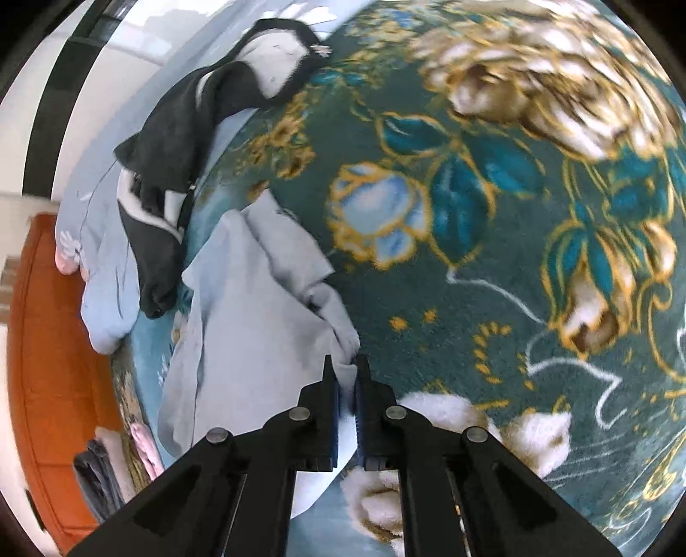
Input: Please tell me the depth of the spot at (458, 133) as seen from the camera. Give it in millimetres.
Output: 129 mm.
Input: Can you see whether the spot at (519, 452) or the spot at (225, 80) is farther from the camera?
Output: The spot at (225, 80).
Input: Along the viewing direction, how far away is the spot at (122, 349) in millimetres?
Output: 643 mm.
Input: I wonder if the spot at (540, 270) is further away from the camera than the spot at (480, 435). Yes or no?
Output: Yes.
